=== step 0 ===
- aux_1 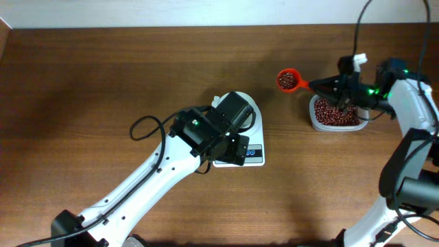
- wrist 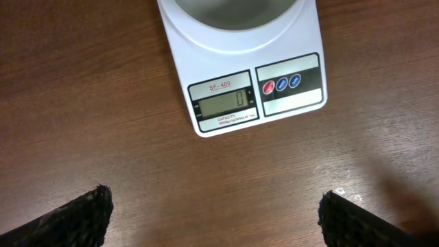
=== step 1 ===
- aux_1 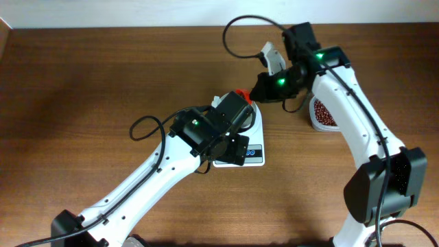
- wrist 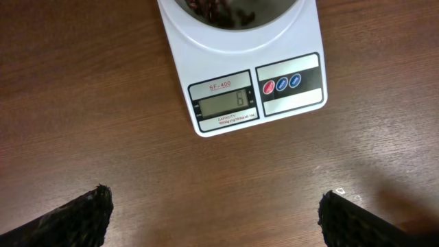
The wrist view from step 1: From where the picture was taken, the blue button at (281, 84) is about 24 centimeters away.
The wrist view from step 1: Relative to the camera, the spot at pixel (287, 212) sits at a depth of 29 centimeters.
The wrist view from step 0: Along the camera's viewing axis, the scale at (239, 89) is 24 centimeters out.
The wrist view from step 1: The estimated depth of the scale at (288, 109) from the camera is 25 centimeters.
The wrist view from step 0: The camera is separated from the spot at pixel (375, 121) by 27 centimeters.
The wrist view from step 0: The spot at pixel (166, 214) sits 29 centimeters from the camera.
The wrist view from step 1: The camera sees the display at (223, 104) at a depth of 24 centimeters.
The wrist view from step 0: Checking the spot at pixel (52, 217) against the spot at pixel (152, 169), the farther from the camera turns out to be the spot at pixel (152, 169).
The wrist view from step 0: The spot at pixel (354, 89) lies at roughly 26 centimeters from the camera.
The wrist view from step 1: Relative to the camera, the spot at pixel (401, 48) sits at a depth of 25 centimeters.
